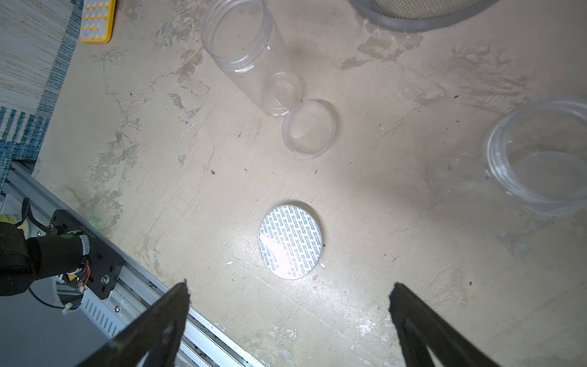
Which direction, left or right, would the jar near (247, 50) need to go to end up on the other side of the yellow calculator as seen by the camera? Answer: left
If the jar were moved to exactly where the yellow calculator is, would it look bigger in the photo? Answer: no
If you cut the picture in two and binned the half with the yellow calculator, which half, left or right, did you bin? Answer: left
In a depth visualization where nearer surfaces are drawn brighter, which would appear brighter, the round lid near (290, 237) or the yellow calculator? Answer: the round lid
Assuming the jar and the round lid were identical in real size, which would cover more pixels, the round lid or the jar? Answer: the jar
